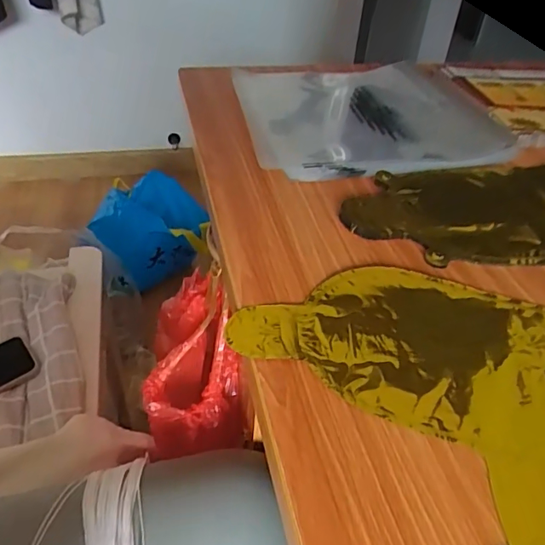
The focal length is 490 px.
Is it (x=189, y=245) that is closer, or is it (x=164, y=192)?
(x=189, y=245)

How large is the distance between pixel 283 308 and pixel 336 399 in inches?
2.40

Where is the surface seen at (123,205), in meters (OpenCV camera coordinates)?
(-0.387, -0.173, 1.278)

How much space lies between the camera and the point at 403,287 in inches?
11.45

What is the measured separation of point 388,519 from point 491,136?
353 millimetres

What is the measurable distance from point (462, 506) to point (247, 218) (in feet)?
0.691

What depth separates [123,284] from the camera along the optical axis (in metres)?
1.176

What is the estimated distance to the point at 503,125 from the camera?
43.8 cm

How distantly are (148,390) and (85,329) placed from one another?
0.260 m

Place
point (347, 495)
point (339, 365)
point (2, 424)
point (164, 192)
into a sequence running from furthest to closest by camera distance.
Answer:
1. point (164, 192)
2. point (2, 424)
3. point (339, 365)
4. point (347, 495)

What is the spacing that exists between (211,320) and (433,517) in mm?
315

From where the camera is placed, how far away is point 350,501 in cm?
19.5

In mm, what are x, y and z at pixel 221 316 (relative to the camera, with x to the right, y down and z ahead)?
(-48, 42, 469)

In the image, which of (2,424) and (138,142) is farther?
(138,142)

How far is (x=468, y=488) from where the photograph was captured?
20.3 centimetres

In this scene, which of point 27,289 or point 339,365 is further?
point 27,289

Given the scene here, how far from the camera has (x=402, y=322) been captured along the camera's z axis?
28.1 cm

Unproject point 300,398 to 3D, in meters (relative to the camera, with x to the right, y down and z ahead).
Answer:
(0.013, 0.059, 0.230)

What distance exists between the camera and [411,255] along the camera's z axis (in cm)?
31.2

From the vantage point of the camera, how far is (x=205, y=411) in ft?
1.579

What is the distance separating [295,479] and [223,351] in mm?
286

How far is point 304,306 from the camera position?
0.273 meters

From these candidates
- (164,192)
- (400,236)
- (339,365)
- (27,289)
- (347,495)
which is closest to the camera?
(347,495)
